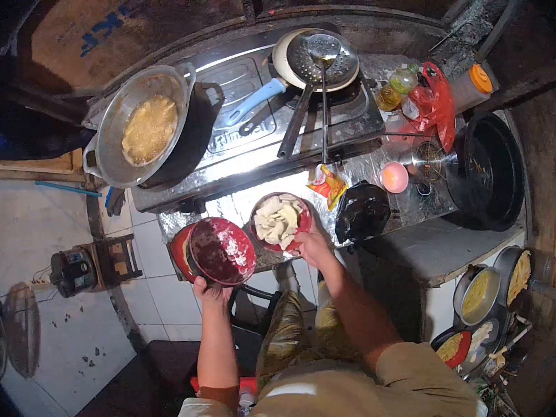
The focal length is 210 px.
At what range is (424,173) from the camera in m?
0.52

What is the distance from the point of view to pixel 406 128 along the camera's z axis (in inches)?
24.47

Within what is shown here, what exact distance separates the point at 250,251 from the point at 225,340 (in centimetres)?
19.4

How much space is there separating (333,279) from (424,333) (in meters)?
0.40

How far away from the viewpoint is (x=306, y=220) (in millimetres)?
523

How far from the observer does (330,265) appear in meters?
0.45

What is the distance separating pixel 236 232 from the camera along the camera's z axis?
45.5 centimetres

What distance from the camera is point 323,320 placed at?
2.083 ft

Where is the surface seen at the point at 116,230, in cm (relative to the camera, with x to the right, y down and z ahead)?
(-127.6, 15.9, 132.6)

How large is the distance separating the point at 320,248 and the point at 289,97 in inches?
14.64

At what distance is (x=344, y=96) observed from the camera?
45.8 centimetres

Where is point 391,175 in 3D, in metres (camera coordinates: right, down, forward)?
(0.364, -0.109, 0.617)

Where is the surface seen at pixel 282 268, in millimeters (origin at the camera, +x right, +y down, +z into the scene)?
(24, 337, 1163)

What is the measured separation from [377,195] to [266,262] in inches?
15.55

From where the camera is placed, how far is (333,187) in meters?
0.59

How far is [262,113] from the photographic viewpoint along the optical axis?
0.48 m
